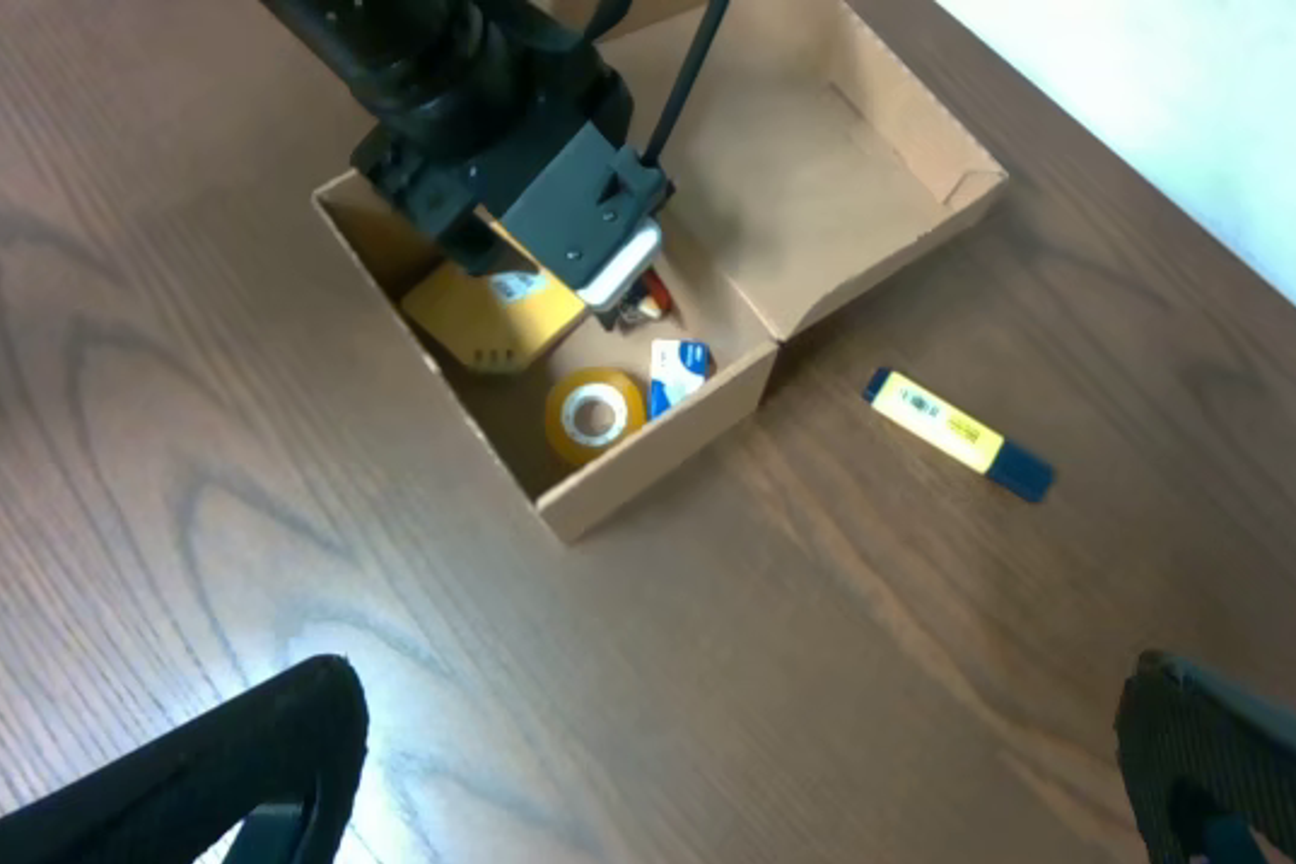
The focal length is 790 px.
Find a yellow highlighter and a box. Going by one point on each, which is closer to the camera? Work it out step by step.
Yellow highlighter: at (949, 430), depth ≈ 44.7 cm
Box: at (831, 172), depth ≈ 40.5 cm
Comparison: 40.5 < 44.7
Closer: box
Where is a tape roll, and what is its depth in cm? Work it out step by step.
Position in the image: (597, 411)
Opposite edges: (549, 438), (634, 382)
Span in pixels = √((634 − 549)² + (438 − 382)²) = 102 px
True span ≈ 5.5 cm
Distance from the camera = focal length × true span ÷ span in pixels = 790 × 5.5 ÷ 102 = 42.6 cm
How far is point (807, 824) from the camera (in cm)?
39.4
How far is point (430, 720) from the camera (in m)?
0.396
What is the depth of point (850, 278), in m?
0.359
